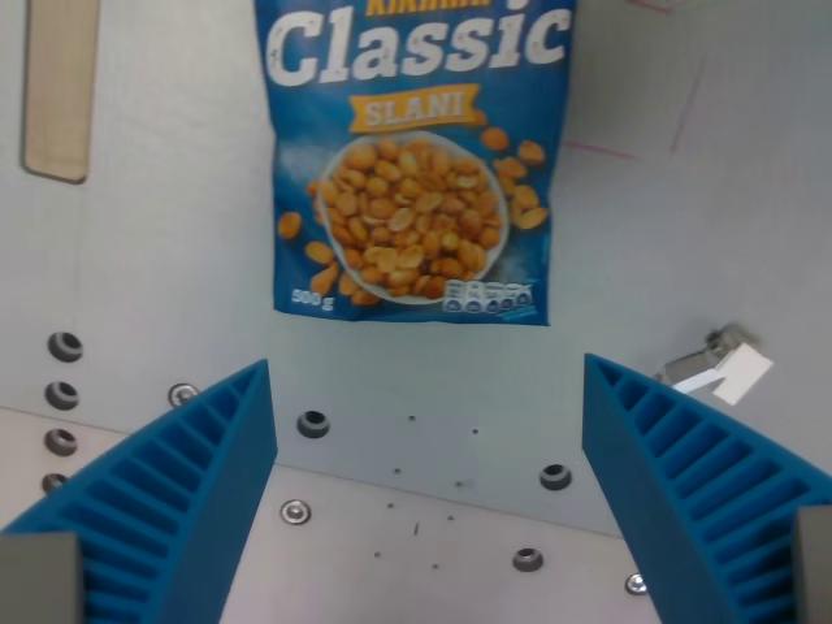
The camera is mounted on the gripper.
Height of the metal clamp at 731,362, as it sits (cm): 2.3
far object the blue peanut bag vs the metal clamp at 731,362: metal clamp
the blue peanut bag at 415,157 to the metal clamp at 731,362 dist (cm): 19.1
